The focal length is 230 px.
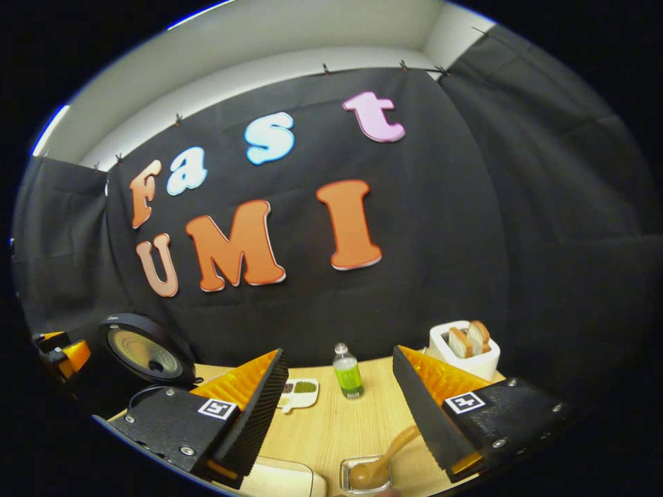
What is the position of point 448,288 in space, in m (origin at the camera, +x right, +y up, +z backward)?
(0.390, -0.151, -0.653)

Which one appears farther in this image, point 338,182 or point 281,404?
point 338,182

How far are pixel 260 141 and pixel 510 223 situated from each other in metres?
0.932

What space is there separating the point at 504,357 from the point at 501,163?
2.769 ft

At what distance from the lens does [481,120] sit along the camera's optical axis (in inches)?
20.90

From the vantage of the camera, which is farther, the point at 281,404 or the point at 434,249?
the point at 434,249

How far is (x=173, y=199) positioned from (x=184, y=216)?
0.123m

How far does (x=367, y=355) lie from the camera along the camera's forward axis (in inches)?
27.20

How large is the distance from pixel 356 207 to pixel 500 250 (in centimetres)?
54.3

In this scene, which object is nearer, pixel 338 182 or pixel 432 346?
pixel 432 346

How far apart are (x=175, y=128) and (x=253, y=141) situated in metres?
0.524

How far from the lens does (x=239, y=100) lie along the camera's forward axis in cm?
67.8

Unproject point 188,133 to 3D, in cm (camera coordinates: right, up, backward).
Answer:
(-63.8, 58.6, -70.4)

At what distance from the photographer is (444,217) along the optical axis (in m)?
0.641

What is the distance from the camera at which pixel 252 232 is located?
0.699 m

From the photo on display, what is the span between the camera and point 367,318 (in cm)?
68.6

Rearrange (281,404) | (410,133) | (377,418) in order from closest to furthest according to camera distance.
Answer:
(377,418) < (281,404) < (410,133)

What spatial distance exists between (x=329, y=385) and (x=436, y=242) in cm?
61.5

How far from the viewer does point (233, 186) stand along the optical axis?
69.6cm

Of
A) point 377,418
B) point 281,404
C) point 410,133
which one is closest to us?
point 377,418

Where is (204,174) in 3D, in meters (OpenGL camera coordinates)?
(-0.487, 0.321, -0.701)

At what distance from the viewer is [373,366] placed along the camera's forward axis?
0.634m

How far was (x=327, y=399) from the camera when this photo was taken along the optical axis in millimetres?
488
